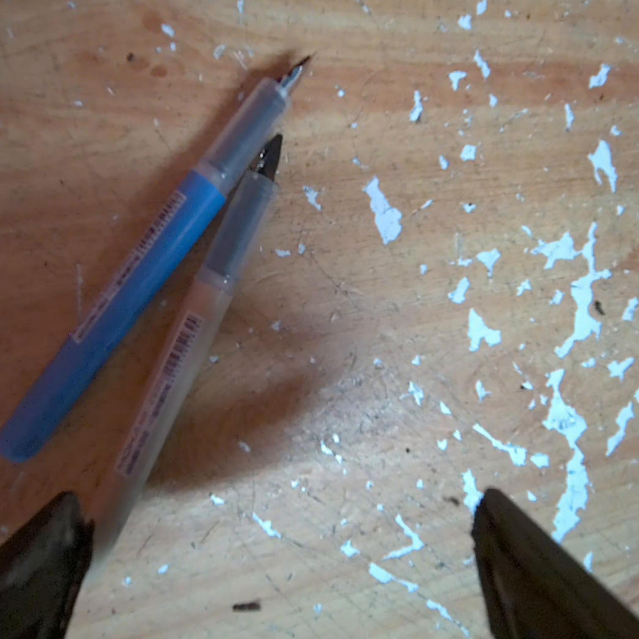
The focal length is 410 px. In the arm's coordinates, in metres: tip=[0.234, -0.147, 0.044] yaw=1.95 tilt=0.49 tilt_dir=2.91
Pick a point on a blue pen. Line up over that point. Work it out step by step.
Blue pen: at (197, 200)
Going straight down, the gripper lands at: (238, 449)
Error right in the picture ≈ -0.013 m
Error up in the picture ≈ 0.069 m
Picture right, in the arm's axes = (cos(yaw), sin(yaw)) = (cos(1.95), sin(1.95)) = (-0.370, 0.929)
Picture up, in the arm's axes = (-sin(yaw), cos(yaw)) = (-0.929, -0.370)
Move = error right × picture right + error up × picture up = -0.013 × (-0.370, 0.929) + 0.069 × (-0.929, -0.370) = (-0.059, -0.038) m
New position = tip + move = (0.234, -0.147) + (-0.059, -0.038) = (0.175, -0.185) m
Length of the move = √((-0.059)² + (-0.038)²) = 0.070 m
Lined up to begin with (within 0.02 m)? 0.070 ≥ 0.02, so no
